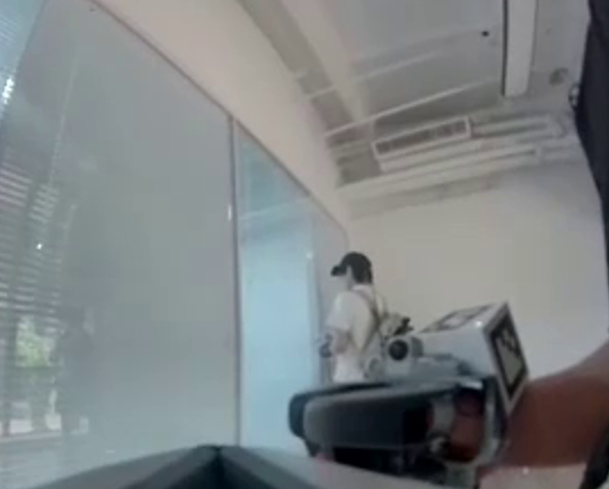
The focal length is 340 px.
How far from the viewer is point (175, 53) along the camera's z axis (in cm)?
136.0

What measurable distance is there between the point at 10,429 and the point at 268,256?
1404 mm

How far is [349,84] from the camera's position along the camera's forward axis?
10.116 ft

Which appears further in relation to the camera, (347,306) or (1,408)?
(347,306)

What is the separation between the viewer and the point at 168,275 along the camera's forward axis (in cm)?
107.4

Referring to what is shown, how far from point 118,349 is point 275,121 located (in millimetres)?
1868

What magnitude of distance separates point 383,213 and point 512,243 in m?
1.239

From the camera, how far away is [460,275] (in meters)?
3.181

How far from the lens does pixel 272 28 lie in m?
2.474

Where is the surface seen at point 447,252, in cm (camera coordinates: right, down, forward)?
(133.7, 5.9, 328.5)

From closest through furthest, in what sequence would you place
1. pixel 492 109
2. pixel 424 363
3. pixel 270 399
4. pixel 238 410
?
1. pixel 424 363
2. pixel 238 410
3. pixel 270 399
4. pixel 492 109

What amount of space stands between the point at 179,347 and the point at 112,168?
2.073 ft

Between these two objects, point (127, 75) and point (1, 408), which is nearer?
point (1, 408)

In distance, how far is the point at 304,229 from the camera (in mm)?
2366

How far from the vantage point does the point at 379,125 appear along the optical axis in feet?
11.750

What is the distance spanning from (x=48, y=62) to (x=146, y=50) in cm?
50.4

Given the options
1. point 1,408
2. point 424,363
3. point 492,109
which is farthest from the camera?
point 492,109

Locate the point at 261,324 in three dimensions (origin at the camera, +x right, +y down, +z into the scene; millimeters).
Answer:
(-193, 379, 1587)

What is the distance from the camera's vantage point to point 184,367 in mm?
1052

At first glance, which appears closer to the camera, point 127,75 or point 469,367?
point 469,367

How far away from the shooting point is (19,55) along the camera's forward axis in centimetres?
67.4

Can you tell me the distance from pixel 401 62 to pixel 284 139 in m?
1.412

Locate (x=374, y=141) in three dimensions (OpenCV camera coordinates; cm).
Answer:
(72.9, -103.8, 356.4)
